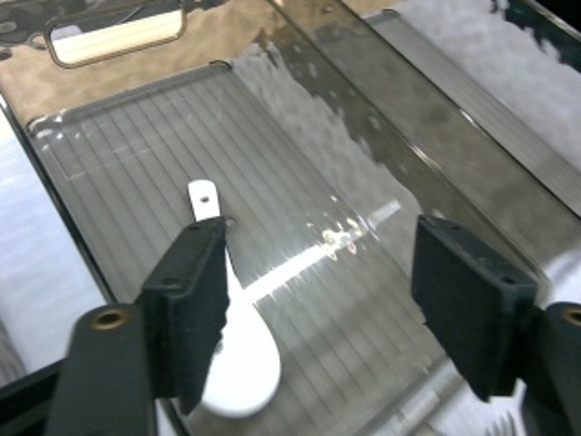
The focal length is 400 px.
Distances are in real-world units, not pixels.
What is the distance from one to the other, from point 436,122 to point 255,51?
0.424 ft

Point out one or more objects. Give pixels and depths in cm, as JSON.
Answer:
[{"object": "white spoon", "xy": [247, 364], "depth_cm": 18.2}]

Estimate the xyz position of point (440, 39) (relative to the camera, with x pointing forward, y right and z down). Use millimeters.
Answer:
(366, 140, -167)

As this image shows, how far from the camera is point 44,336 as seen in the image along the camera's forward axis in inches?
7.49

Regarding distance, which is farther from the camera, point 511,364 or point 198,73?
point 198,73

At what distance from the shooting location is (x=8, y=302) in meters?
0.195

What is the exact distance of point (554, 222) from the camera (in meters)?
0.200

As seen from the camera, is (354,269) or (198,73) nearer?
(354,269)

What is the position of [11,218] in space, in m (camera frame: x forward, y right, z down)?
(0.217, -0.155, 0.000)

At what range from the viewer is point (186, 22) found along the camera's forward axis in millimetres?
262

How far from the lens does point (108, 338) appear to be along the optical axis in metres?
0.060

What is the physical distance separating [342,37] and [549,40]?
16.8 cm

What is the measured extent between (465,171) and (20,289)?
0.818 ft

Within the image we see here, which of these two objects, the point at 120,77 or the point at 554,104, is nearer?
the point at 120,77

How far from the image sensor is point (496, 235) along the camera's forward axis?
0.178 meters

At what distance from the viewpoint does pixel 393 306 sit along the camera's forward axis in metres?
0.230

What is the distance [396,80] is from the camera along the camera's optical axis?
0.239 m

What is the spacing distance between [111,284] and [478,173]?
210mm
